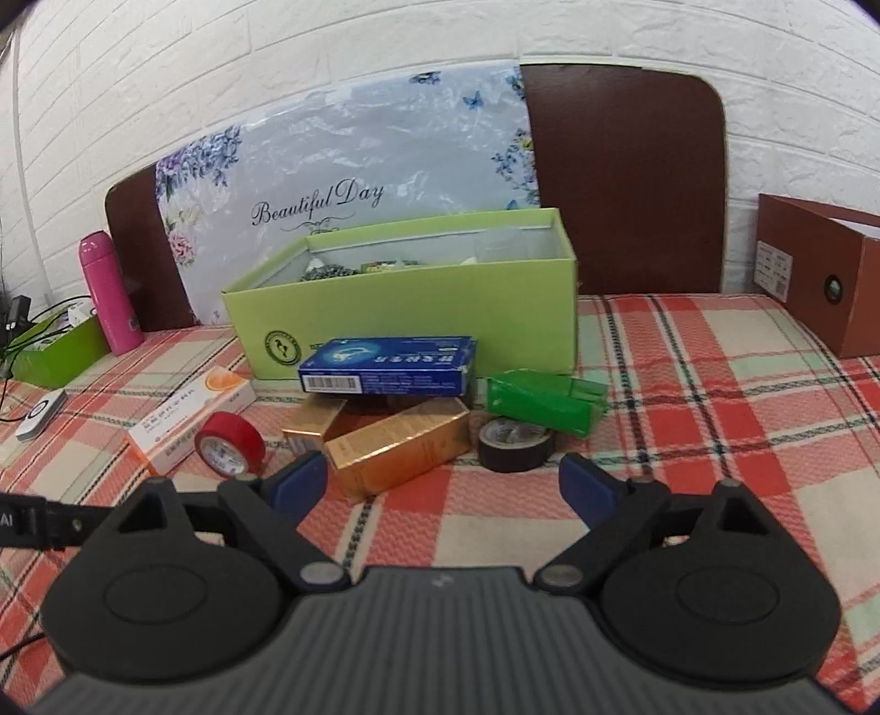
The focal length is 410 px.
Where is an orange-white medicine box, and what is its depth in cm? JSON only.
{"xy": [189, 421], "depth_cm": 27.2}
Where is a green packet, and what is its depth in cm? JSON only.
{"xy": [542, 401], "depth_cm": 21.7}
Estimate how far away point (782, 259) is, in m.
0.298
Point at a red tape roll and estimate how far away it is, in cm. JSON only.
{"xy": [232, 442], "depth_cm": 21.9}
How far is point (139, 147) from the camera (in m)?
0.424
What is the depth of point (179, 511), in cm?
6.6
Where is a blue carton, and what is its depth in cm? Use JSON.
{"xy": [386, 366], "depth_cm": 24.7}
